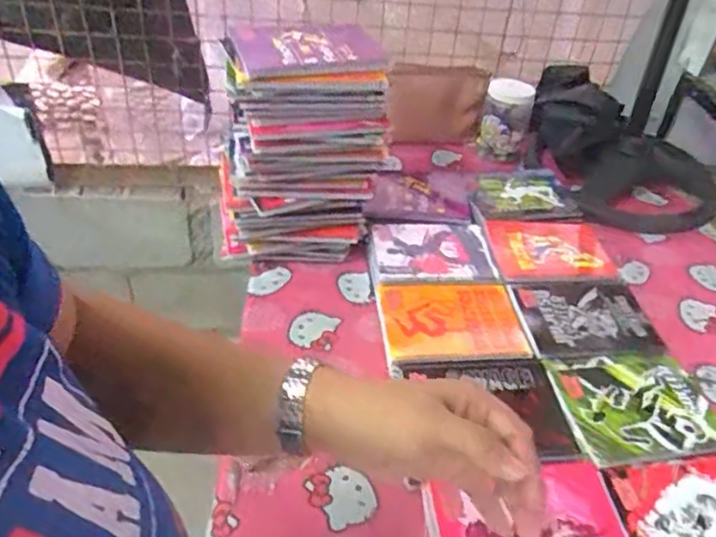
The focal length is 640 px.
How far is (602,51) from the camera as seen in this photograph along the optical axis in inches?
57.08

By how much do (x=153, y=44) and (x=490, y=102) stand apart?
70.4 centimetres

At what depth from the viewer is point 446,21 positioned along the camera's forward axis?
134.3 cm

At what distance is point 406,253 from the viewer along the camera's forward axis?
1.021 m

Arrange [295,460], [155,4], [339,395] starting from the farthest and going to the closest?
1. [155,4]
2. [295,460]
3. [339,395]

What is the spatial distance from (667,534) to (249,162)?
0.697 m

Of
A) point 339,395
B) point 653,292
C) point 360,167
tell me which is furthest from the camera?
point 653,292

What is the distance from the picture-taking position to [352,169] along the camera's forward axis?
3.106ft

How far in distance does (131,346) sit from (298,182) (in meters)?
0.549

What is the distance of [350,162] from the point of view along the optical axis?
3.065ft

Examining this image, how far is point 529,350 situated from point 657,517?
264 mm

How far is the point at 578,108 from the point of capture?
135.0cm

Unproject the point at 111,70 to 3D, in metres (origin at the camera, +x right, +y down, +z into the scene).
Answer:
(-0.512, -0.413, 1.362)

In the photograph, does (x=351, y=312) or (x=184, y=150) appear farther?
(x=184, y=150)

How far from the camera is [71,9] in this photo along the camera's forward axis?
4.255 ft

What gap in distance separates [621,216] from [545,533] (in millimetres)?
750

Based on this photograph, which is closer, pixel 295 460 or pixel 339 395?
pixel 339 395

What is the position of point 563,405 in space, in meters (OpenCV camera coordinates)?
(0.264, 0.177, 0.803)

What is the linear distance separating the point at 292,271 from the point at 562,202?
20.40 inches

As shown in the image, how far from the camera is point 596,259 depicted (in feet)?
3.430

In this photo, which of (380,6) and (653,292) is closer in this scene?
(653,292)

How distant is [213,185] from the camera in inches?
59.91

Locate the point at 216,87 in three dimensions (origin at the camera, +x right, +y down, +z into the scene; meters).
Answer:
(-0.310, -0.398, 1.424)
